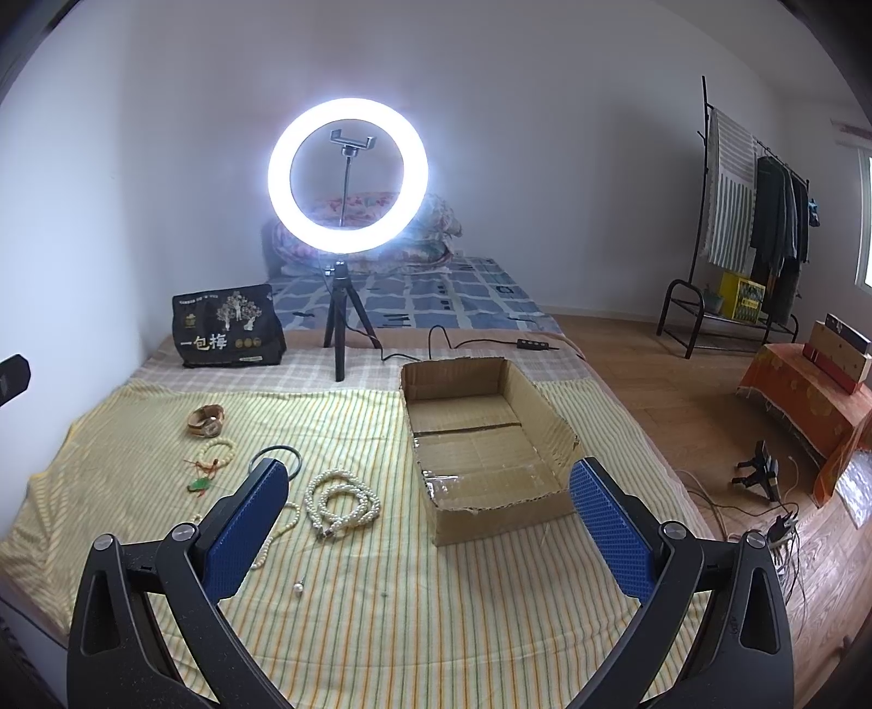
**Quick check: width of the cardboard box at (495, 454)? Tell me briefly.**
The cardboard box at (495, 454): about 18.9 centimetres.

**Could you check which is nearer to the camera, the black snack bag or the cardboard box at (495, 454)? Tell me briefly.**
The nearer one is the cardboard box.

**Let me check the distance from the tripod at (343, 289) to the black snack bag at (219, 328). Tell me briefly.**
Close to 26.4 centimetres.

